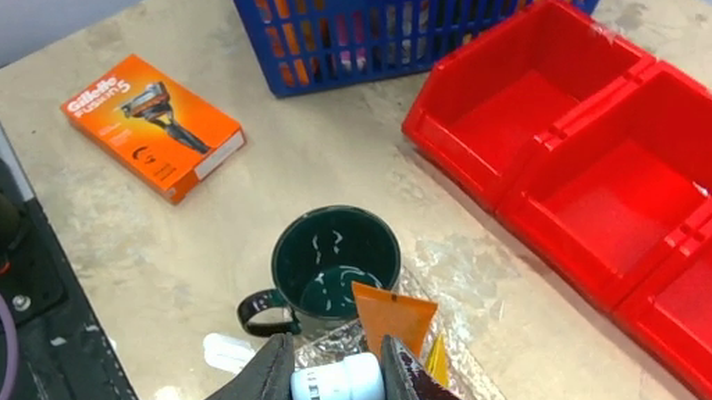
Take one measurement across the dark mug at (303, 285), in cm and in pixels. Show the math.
Physical span: about 12.5 cm
Edges: (246, 330), (385, 222)
Apparent span = sqrt((385 - 246)^2 + (330 - 222)^2) = 176 px
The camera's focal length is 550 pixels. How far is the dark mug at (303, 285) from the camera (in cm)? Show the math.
Distance = focal length * physical span / apparent span = 550 * 12.5 / 176 = 39.1 cm
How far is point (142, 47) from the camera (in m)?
0.628
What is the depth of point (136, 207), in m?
0.520
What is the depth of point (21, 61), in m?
0.635
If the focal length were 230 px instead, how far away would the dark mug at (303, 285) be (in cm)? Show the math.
Distance = focal length * physical span / apparent span = 230 * 12.5 / 176 = 16.3 cm
